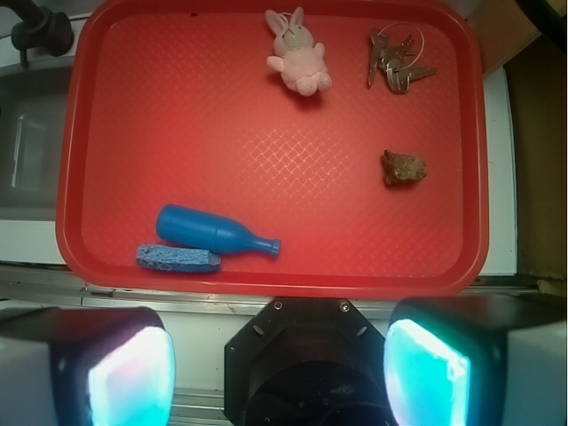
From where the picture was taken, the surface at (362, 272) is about 0.282 m away.
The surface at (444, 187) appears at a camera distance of 0.286 m.
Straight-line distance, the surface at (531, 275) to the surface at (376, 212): 0.176 m.
